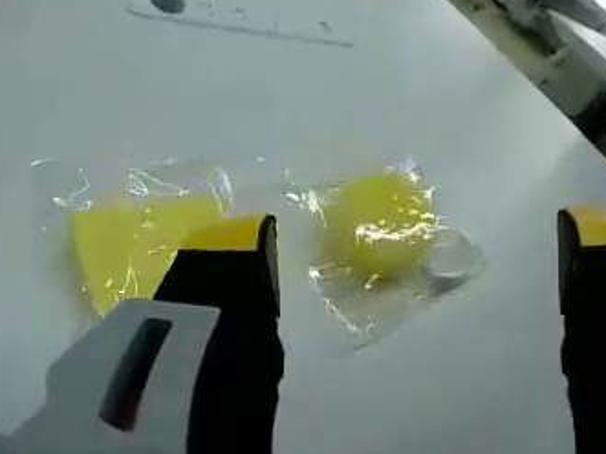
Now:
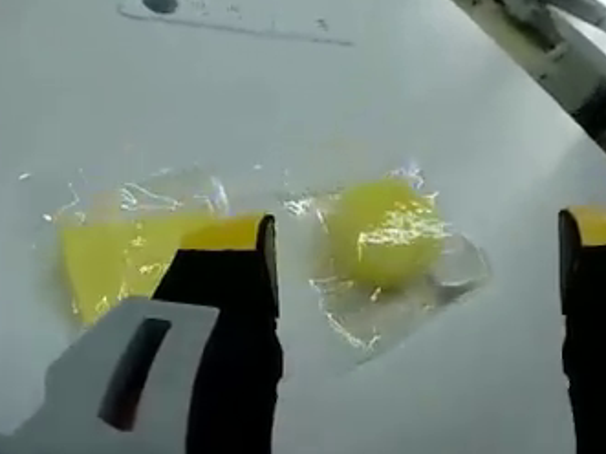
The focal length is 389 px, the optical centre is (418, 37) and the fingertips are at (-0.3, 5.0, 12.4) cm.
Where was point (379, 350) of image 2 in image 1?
[375, 337]
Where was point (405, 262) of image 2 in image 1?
[400, 253]
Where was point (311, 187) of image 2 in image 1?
[311, 181]
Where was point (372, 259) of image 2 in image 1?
[369, 248]
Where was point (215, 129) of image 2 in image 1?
[220, 123]
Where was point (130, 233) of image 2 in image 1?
[139, 217]
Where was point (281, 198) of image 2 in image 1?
[283, 190]
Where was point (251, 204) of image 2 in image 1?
[254, 197]
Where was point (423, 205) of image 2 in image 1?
[420, 200]
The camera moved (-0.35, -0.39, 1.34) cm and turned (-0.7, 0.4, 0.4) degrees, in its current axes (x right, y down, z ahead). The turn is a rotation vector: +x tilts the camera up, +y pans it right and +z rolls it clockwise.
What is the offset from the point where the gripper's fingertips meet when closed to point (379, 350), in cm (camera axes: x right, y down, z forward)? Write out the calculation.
Match in image 1: (375, 337)
Lens distortion: too large to triangulate
Depth ≈ 18.4 cm
Right of the camera ≈ -2.4 cm
Down from the camera ≈ 19.6 cm
Offset = (right, down, depth) - fingertips = (-2.4, 19.6, 18.4) - (-0.3, 5.0, 12.4) = (-2.1, 14.6, 6.0) cm
Between the fingers? no
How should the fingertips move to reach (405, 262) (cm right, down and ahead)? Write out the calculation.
Match in image 1: (400, 253)
Lens distortion: too large to triangulate
Depth ≈ 22.2 cm
Right of the camera ≈ -0.8 cm
Down from the camera ≈ 14.6 cm
Offset = (right, down, depth) - fingertips = (-0.8, 14.6, 22.2) - (-0.3, 5.0, 12.4) = (-0.5, 9.6, 9.8) cm
Between the fingers? no
